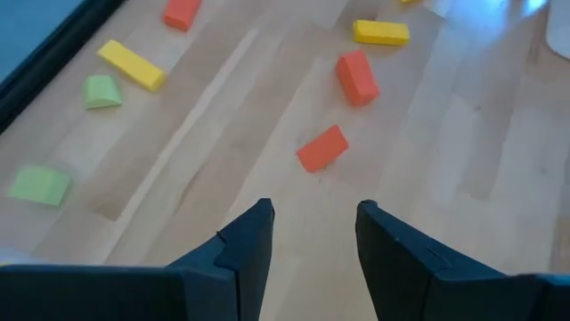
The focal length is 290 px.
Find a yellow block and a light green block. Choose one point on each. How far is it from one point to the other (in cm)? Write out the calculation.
Yellow block: pixel (141, 70), depth ≈ 32.1 cm
Light green block: pixel (40, 185), depth ≈ 25.9 cm
Offset across the image ≈ 13.8 cm
Depth offset = 32.1 - 25.9 = 6.2 cm
Total distance = √(offset across the image² + depth offset²) = √(13.8² + 6.2²) = 15.1 cm
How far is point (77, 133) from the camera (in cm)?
30.3
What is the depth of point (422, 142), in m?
0.37
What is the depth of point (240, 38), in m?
0.37
